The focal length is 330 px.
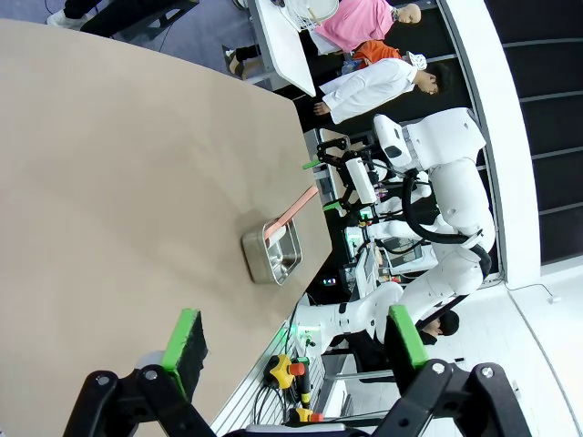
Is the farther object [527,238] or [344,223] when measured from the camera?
[527,238]

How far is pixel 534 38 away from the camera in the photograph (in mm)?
3137

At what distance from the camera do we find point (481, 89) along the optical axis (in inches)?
142.52

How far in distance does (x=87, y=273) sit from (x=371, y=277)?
97.90 inches

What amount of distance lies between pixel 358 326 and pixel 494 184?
3.959 metres

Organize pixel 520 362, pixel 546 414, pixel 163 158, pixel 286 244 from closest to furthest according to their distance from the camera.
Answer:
pixel 163 158 → pixel 286 244 → pixel 546 414 → pixel 520 362

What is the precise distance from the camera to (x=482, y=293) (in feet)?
13.555

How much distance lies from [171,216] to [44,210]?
210 millimetres

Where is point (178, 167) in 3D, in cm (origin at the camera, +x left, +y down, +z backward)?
(17.8, -8.9, -50.1)

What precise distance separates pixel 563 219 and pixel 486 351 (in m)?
2.435

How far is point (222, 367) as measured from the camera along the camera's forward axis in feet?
1.634

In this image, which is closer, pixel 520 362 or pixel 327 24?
pixel 327 24

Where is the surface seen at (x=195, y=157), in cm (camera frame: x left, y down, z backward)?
(16.4, -11.5, -55.0)

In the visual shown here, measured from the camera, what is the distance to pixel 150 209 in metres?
0.428

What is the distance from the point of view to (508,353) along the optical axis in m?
2.717

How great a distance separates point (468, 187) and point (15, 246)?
2.159 feet

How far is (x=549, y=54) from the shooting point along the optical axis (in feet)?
10.193

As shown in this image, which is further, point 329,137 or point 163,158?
point 329,137

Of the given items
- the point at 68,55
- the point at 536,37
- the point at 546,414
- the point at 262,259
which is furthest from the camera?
the point at 536,37

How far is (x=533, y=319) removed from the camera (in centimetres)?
307.4

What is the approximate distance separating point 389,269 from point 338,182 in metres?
1.522

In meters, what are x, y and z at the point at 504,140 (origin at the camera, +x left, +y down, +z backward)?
(-2.843, -1.105, -3.674)

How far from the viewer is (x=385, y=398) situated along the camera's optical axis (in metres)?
2.658
